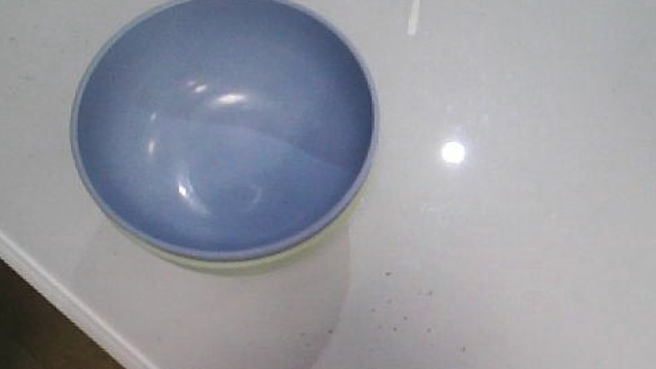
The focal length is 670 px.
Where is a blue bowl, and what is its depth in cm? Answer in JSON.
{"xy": [226, 111], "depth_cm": 36.0}
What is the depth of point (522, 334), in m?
0.336
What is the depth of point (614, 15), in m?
0.418
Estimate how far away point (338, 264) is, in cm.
35.1
